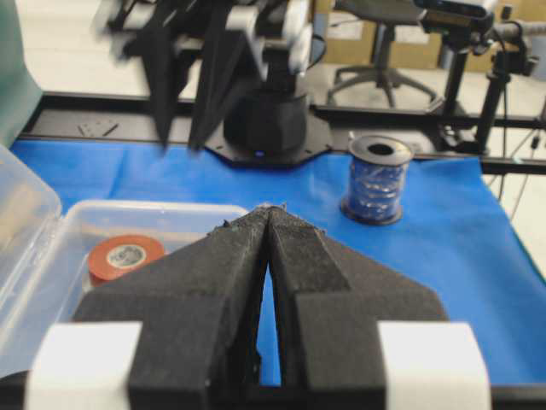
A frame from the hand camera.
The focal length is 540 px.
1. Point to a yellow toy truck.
not visible
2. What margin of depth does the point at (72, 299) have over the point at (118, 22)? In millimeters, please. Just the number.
122
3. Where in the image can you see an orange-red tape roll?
(125, 258)
